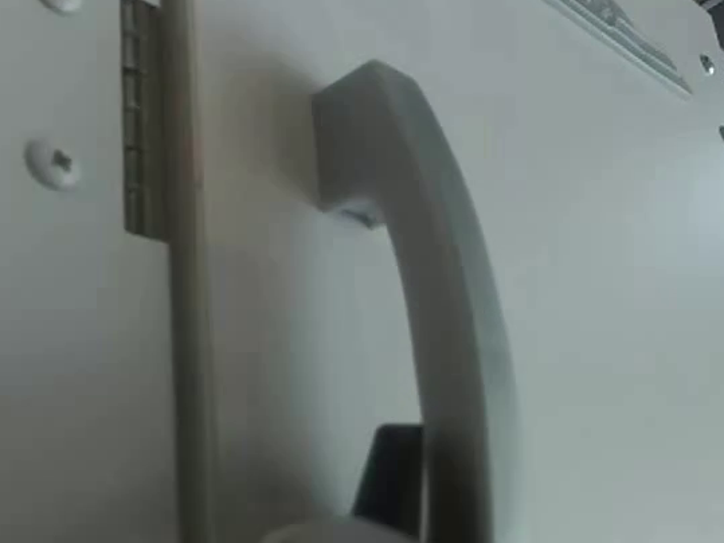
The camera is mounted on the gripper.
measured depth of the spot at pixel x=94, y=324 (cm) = 14.7
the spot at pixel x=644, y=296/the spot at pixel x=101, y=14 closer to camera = spot at pixel x=101, y=14
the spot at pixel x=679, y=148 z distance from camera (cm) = 31.5
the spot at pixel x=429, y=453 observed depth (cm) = 14.9
